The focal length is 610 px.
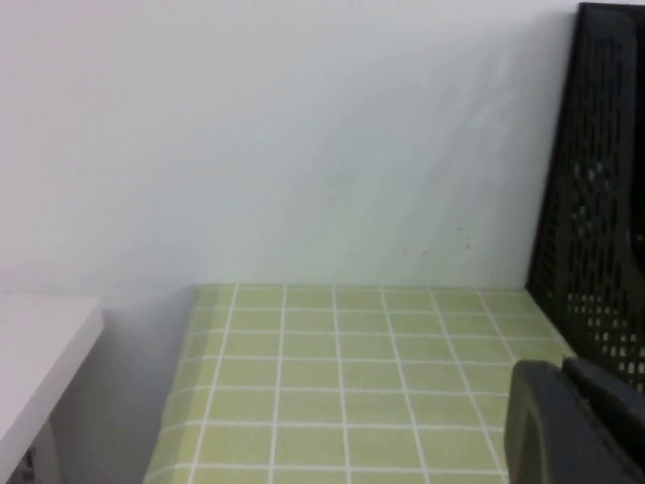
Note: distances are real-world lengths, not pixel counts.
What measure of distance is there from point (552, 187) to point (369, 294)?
0.674 feet

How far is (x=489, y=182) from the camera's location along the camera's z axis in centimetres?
60.6

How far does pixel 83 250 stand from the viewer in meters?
0.610

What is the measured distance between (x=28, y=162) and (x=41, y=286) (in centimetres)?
13.0

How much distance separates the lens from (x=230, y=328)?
0.557 metres

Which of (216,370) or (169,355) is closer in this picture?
(216,370)

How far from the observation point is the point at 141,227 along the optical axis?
604 millimetres

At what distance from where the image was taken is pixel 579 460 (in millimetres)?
80

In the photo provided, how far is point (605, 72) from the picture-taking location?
0.485 metres

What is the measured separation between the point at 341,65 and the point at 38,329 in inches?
14.12

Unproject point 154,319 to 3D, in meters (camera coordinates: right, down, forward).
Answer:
(-0.179, 0.075, 0.648)

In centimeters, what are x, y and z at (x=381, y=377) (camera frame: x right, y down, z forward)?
(4.6, 10.4, 49.1)

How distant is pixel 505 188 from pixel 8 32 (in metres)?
0.471

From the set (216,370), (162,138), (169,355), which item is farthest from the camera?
(169,355)

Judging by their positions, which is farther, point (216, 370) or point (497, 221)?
point (497, 221)

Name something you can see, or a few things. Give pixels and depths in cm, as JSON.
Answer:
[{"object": "green grid cloth", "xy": [343, 372], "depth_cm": 49.6}, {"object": "book holder", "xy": [594, 223], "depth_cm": 50.3}]

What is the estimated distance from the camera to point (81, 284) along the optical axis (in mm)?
626

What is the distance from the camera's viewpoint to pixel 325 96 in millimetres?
562
